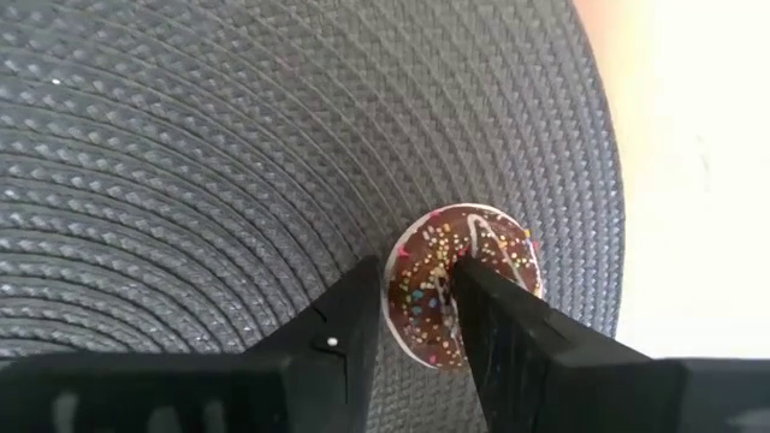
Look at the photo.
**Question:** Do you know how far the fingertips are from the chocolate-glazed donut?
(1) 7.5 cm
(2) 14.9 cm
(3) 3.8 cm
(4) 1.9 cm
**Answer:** (4) 1.9 cm

